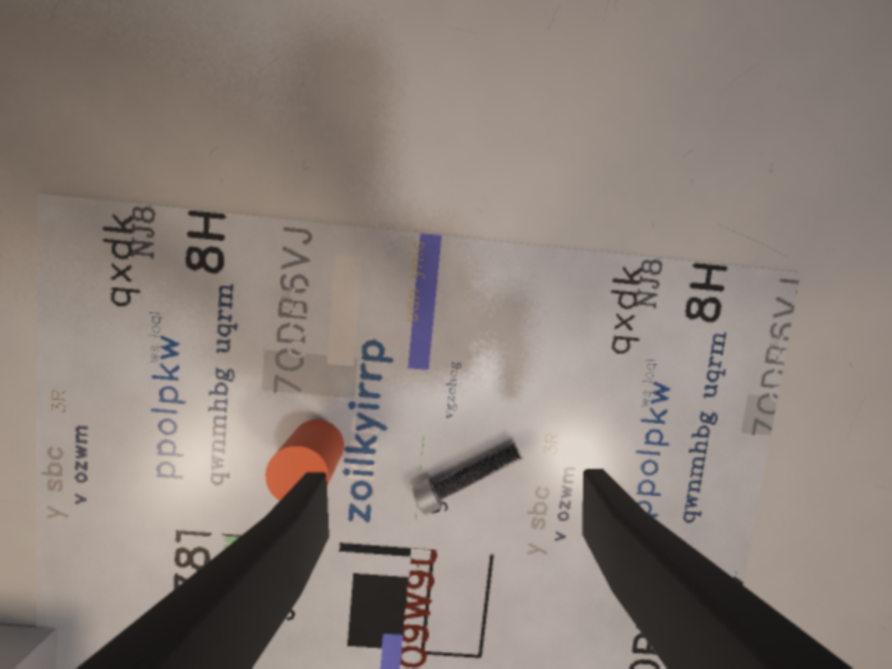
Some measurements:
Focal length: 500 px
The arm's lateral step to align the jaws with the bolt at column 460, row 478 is 0.003 meters to the right.
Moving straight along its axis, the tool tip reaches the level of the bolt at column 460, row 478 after 0.094 meters.
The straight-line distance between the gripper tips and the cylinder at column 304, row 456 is 0.089 meters.
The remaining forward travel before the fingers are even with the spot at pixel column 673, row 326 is 0.109 meters.
